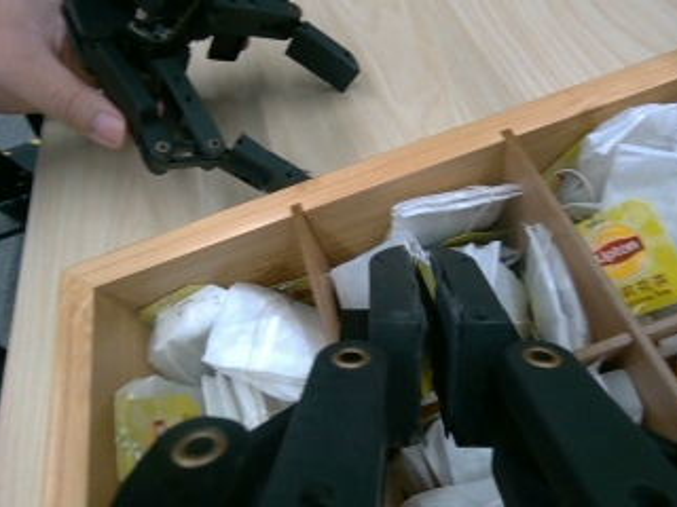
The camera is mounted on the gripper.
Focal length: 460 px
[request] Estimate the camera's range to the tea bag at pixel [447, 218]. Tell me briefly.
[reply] Approximately 14.0 cm.
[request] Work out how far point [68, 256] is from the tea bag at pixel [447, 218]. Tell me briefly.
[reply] Looks like 21.9 cm.
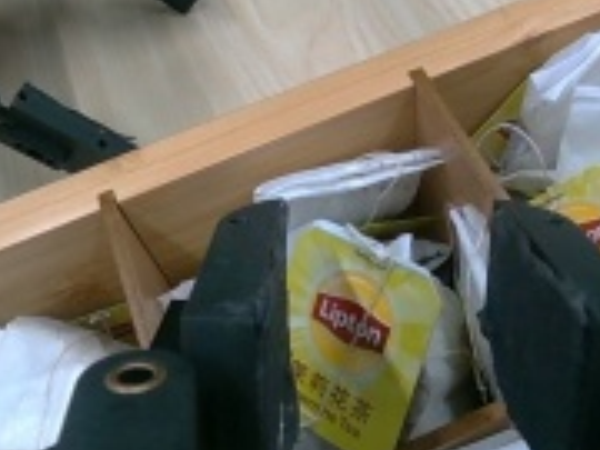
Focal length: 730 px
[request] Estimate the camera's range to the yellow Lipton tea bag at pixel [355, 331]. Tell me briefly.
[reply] Approximately 11.3 cm.
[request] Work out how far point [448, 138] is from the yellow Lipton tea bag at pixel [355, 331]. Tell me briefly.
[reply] Looks like 5.3 cm.
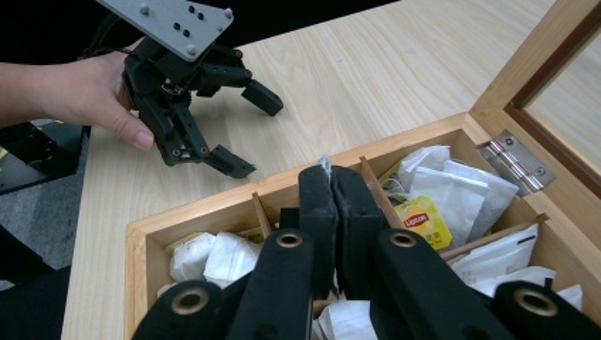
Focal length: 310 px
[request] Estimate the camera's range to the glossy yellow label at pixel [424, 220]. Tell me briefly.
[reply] Approximately 17.7 cm.
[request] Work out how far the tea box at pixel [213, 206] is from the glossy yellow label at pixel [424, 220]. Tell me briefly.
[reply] Looks like 12.4 cm.
